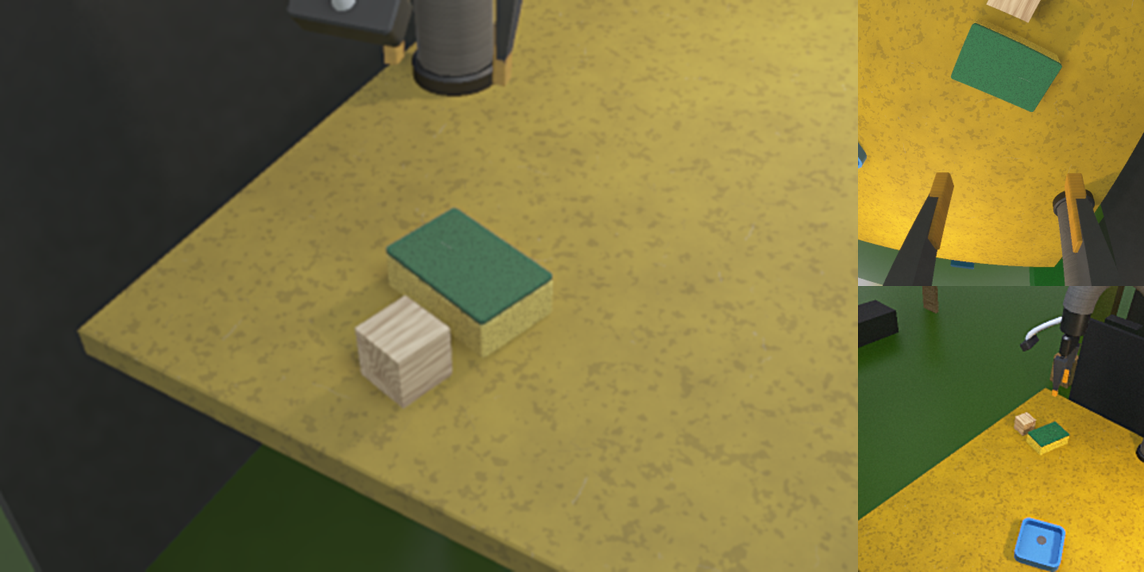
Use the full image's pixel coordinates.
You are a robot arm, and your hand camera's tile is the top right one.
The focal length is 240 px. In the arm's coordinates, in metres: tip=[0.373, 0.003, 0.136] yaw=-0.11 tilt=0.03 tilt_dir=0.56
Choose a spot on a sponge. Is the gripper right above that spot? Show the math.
Sponge: pixel (1006, 65)
Going straight down, the gripper lands at: (1012, 71)
Gap right in the picture: about -0.008 m
Gap up in the picture: about 0.008 m
Picture right, in the arm's axes = (cos(yaw), sin(yaw)) = (cos(-0.11), sin(-0.11)) = (0.994, -0.110)
Picture up, in the arm's axes = (-sin(yaw), cos(yaw)) = (0.110, 0.994)
Move = gap right * picture right + gap up * picture up = -0.008 * (0.994, -0.110) + 0.008 * (0.110, 0.994) = (-0.007, 0.009) m
Target = tip + move = (0.373, 0.003) + (-0.007, 0.009) = (0.366, 0.012) m
Length of the move = sqrt((-0.007)^2 + 0.009^2) = 0.011 m
Lined up (within 0.02 m)? 0.011 < 0.02, so yes
